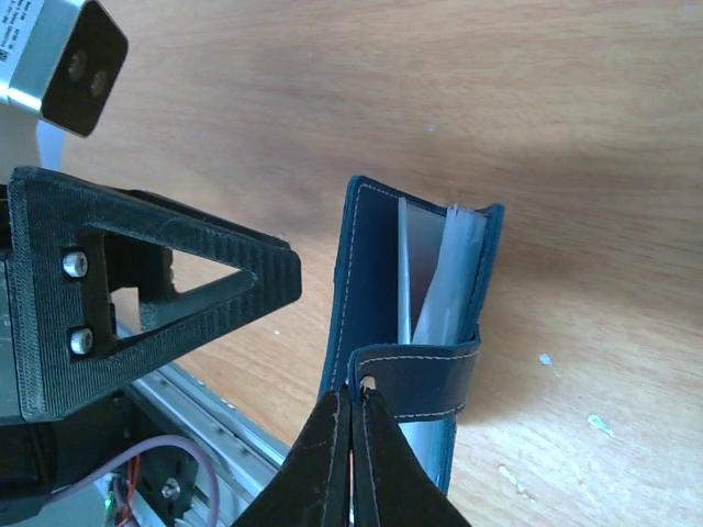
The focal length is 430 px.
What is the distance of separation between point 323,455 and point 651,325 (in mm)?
146

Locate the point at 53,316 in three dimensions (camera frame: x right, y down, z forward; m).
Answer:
(-0.076, 0.015, 0.110)

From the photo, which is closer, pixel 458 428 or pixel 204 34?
pixel 458 428

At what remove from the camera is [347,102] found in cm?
24.1

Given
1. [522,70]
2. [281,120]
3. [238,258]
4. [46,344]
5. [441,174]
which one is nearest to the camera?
[46,344]

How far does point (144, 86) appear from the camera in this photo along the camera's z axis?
375mm

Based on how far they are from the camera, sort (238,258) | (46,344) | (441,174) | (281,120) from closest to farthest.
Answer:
(46,344) < (238,258) < (441,174) < (281,120)

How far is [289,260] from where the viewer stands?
0.455ft

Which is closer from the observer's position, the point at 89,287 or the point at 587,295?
the point at 89,287

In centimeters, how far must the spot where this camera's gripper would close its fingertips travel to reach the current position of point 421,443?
5.5

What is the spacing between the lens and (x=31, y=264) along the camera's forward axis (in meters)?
0.11

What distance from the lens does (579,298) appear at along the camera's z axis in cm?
17.1

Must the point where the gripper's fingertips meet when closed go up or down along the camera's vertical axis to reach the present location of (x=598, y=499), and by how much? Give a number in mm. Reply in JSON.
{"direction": "down", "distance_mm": 59}

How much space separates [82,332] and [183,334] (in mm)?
26

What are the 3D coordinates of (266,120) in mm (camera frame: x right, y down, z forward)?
(-53, -91, 281)

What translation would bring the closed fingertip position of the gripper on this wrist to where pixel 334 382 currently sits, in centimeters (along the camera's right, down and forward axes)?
(-0.5, 0.4, 3.8)

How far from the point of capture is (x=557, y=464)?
175 mm

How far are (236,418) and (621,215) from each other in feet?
0.93

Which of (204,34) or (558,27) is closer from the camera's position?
(558,27)

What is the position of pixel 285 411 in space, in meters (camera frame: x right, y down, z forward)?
(-0.039, 0.094, 0.269)

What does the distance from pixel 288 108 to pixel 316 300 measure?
121 millimetres

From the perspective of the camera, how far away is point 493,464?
19.1 centimetres

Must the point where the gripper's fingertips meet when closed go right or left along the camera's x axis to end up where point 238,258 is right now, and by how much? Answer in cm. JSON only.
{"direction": "left", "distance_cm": 3.4}

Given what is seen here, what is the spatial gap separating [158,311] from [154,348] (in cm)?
7.9

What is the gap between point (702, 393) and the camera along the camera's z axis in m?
0.15

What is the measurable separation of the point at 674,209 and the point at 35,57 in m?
0.22

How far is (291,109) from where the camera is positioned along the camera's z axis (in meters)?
0.27
